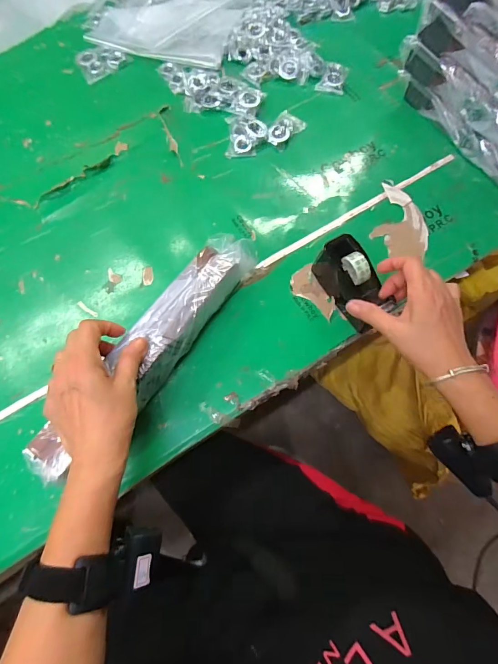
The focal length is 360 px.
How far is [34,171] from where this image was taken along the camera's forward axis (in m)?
0.56

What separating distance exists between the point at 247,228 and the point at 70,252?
0.25 m

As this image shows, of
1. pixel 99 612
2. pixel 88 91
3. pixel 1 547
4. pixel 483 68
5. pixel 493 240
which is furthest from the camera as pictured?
pixel 88 91

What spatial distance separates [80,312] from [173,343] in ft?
0.54

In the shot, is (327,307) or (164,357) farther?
(327,307)

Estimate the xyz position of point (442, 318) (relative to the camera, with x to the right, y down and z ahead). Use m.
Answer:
(0.195, -0.014, 0.367)

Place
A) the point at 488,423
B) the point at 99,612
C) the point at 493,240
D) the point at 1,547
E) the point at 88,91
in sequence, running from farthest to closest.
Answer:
the point at 88,91, the point at 493,240, the point at 1,547, the point at 488,423, the point at 99,612

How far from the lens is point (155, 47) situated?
2.055ft

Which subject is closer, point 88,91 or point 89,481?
point 89,481

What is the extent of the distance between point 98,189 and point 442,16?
52.0cm

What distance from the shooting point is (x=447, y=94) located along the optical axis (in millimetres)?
533

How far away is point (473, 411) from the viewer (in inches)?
13.39

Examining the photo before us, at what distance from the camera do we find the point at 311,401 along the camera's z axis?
3.623 ft

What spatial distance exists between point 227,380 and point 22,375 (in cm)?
25.7

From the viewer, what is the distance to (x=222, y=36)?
0.62 meters

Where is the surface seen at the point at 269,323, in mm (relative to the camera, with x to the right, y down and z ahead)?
(27, -11, 479)

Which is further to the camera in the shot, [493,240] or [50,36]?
[50,36]

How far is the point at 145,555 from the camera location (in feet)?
1.05

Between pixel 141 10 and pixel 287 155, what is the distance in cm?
39.0

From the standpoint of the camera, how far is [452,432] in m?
0.38

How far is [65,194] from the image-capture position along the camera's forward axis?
540 mm

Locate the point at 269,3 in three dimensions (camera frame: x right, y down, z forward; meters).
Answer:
(0.037, -0.584, 0.649)

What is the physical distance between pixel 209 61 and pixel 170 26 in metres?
0.11
